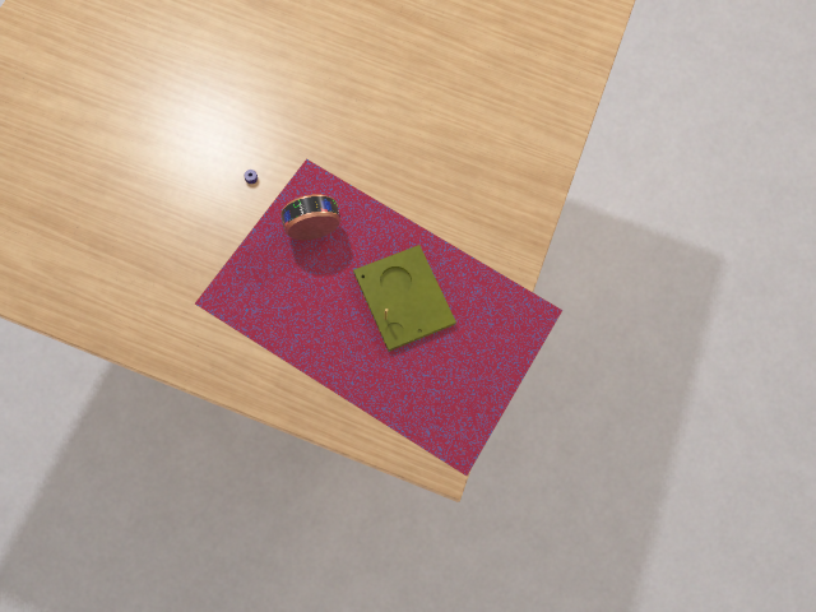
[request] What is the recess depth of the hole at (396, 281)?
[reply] 0.7 centimeters.
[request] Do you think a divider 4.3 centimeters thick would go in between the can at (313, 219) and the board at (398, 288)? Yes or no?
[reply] Yes.
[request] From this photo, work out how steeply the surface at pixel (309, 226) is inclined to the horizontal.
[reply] 90°.
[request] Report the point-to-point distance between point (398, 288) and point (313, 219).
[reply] 16.3 centimeters.
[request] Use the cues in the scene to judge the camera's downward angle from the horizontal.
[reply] 71°.
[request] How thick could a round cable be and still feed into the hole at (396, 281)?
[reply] 4.8 centimeters.
